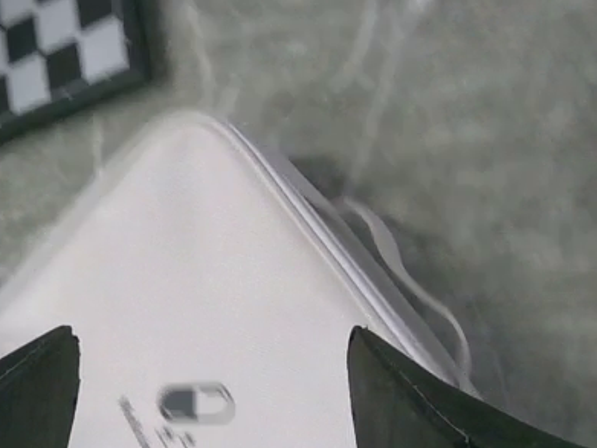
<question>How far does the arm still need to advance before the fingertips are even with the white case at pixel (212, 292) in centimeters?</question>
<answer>9.3 cm</answer>
